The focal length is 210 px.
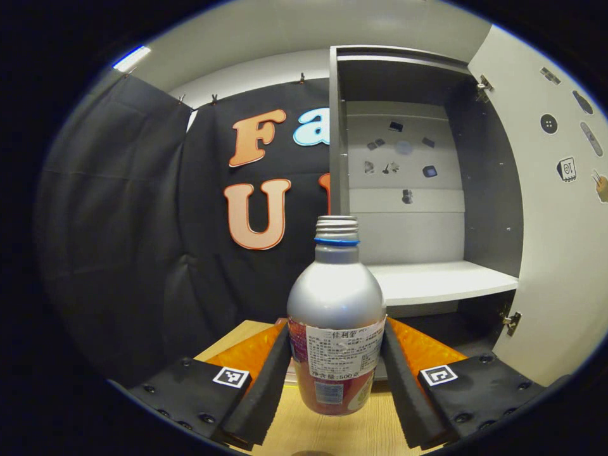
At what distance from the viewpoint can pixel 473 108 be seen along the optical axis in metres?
0.304

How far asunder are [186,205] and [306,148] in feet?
2.074

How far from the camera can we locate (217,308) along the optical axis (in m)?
0.871

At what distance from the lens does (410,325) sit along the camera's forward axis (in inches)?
17.08

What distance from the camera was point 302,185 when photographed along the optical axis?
724 millimetres

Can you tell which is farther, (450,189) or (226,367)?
(450,189)

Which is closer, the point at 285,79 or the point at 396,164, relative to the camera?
the point at 396,164

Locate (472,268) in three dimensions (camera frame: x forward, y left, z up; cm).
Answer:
(34.7, -39.2, -11.2)

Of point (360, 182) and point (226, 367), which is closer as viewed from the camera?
point (226, 367)

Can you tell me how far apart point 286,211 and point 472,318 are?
73.6 centimetres

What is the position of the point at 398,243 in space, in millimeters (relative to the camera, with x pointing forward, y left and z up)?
(501, -252, -48)

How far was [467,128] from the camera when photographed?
37.1 cm

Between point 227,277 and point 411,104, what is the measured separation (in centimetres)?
107.1

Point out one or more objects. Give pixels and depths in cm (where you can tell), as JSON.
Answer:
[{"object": "bottle", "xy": [337, 323], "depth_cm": 9.0}, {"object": "door", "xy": [570, 215]}, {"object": "cabinet", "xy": [431, 189], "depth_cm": 47.6}, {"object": "wooden table", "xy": [337, 430]}]

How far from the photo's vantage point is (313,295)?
10.2cm

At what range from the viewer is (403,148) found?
510 millimetres

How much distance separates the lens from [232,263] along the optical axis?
828mm

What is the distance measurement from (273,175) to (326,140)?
25.2 cm
